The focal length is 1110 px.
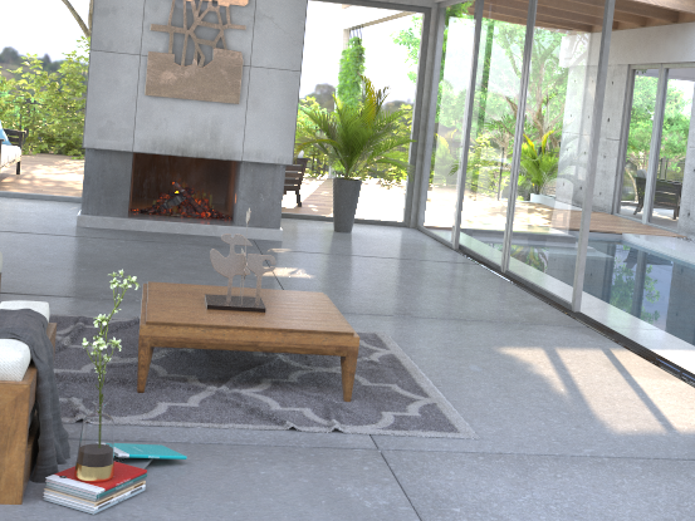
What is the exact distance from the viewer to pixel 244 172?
11206 mm

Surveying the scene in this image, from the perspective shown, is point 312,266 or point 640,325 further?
point 312,266

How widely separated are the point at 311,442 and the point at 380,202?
29.1 feet

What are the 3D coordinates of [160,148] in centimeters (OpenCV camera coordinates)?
(-183, -110, 1091)

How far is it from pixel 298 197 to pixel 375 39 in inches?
83.1

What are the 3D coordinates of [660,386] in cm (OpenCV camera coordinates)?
(181, 73, 647)

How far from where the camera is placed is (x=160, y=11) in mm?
10702

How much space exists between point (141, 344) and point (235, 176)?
21.7ft

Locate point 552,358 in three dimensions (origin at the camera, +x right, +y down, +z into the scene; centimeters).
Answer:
(127, 61, 694)

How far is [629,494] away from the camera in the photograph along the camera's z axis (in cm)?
454

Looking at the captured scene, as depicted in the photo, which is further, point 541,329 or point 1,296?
point 541,329

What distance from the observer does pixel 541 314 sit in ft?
27.7

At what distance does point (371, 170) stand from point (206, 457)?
7944mm

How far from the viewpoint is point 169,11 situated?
1071 centimetres

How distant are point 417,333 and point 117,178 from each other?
4.76 meters

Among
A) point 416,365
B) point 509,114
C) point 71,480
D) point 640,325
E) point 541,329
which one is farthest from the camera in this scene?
point 509,114

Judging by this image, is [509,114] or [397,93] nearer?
[509,114]

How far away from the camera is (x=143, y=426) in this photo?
4849mm

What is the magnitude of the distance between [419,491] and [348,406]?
44.2 inches

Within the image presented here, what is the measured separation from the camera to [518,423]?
541 cm

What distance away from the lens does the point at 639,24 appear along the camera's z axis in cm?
1747

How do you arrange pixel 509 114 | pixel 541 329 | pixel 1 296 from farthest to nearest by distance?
pixel 509 114 → pixel 541 329 → pixel 1 296

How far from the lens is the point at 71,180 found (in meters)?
12.9
